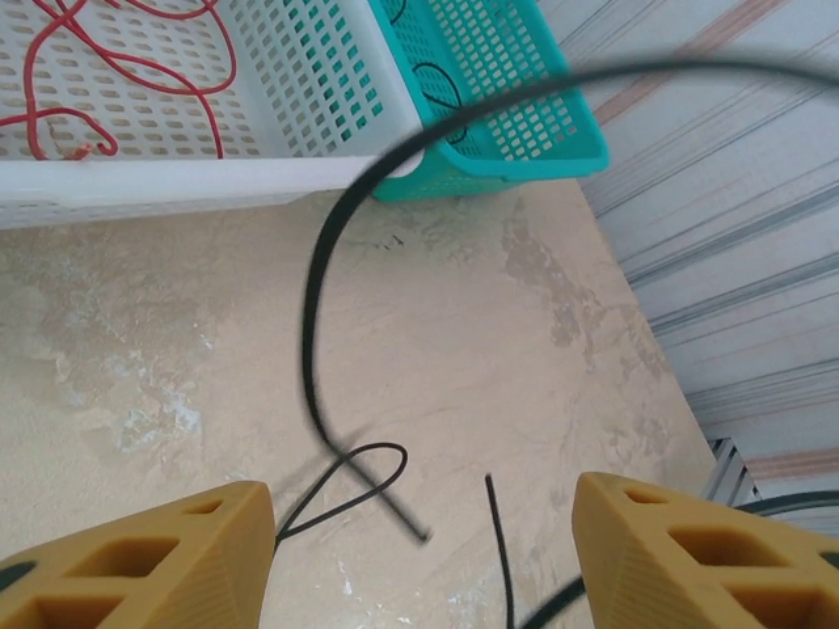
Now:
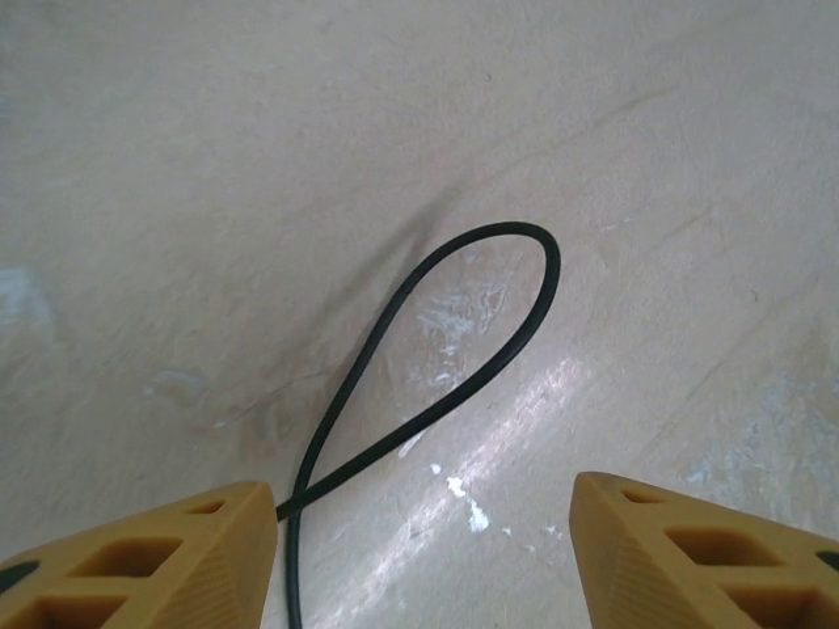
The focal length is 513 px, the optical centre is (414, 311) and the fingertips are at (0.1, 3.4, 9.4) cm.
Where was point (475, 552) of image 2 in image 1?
[343, 606]
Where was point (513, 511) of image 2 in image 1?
[364, 588]
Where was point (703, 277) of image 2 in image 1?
[465, 495]
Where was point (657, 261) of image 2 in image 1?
[445, 482]
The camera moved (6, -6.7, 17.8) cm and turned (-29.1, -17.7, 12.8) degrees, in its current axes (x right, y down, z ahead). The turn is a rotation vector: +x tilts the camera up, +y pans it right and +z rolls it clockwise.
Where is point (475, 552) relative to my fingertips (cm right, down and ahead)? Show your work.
In image 1: (343, 606)
Lens distortion: small
Without the rotation = (343, 606) rotated by (29.1, 17.7, -12.8) degrees = (536, 311)
Disparity in y = 311 - 552 = -241 px
Pixels from centre = 311 - 311 = 0 px
Depth = (focal length * move down - pixels from centre * move ahead) / disparity = (513 * (-6.7) - 0 * 17.8) / (-241) = (-3437.1 - 0) / (-241) = -3437.1 / (-241) = 14.3 cm
Right of the camera = (x - centre x) * depth / focal length = (475 - 414) * 14.3 / 513 = 1.7 cm
Down from the camera = (y - centre y) * depth / focal length = (552 - 311) * 14.3 / 513 = 6.7 cm
From the fingertips = (right, down, depth) - fingertips = (1.7, 6.7, 14.3) - (0.1, 3.4, 9.4) = (1.6, 3.3, 4.9) cm
Between the fingers? no
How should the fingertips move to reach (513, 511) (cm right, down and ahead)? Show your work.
In image 1: (364, 588)
Lens distortion: small
Without the rotation = (364, 588) rotated by (29.1, 17.7, -12.8) degrees = (552, 295)
Disparity in y = 295 - 511 = -216 px
Pixels from centre = 295 - 311 = -16 px
Depth = (focal length * move down - pixels from centre * move ahead) / disparity = (513 * (-6.7) - (-16) * 17.8) / (-216) = (-3437.1 - (-284.8)) / (-216) = -3152.3 / (-216) = 14.6 cm
Right of the camera = (x - centre x) * depth / focal length = (513 - 414) * 14.6 / 513 = 2.8 cm
Down from the camera = (y - centre y) * depth / focal length = (511 - 311) * 14.6 / 513 = 5.7 cm
From the fingertips = (right, down, depth) - fingertips = (2.8, 5.7, 14.6) - (0.1, 3.4, 9.4) = (2.7, 2.3, 5.2) cm
Between the fingers? no
